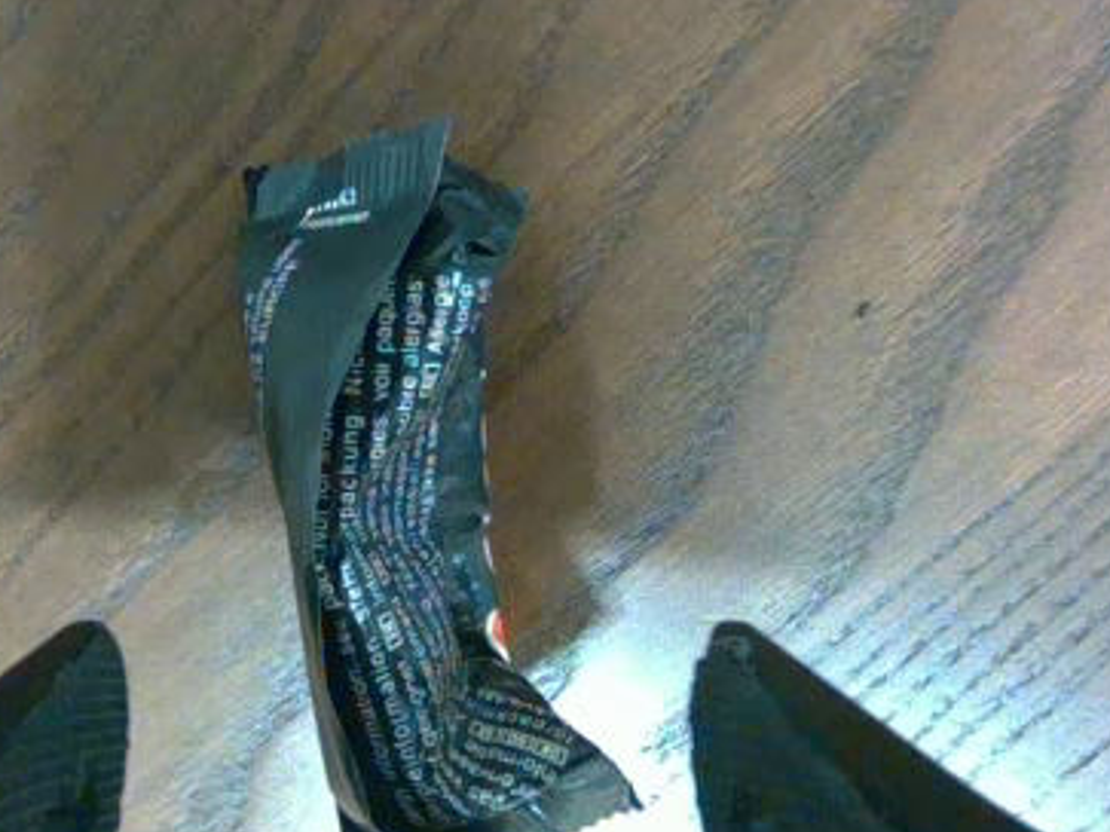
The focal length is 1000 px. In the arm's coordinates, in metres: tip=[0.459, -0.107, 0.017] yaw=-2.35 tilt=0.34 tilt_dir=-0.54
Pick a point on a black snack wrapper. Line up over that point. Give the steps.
Black snack wrapper: at (469, 778)
Spot straight below the gripper: (408, 696)
Error right in the image ≈ 0.006 m
Error up in the image ≈ -0.010 m
Image right, in the arm's axes = (cos(yaw), sin(yaw)) = (cos(-2.35), sin(-2.35)) = (-0.703, -0.711)
Image up, in the arm's axes = (-sin(yaw), cos(yaw)) = (0.711, -0.703)
Move = error right · image right + error up · image up = 0.006 · (-0.703, -0.711) + (-0.010) · (0.711, -0.703) = (-0.011, 0.003) m
Target = tip + move = (0.459, -0.107) + (-0.011, 0.003) = (0.448, -0.104) m
Length of the move = √((-0.011)² + 0.003²) = 0.011 m
Lined up to begin with (within 0.02 m)? 0.011 < 0.02, so yes
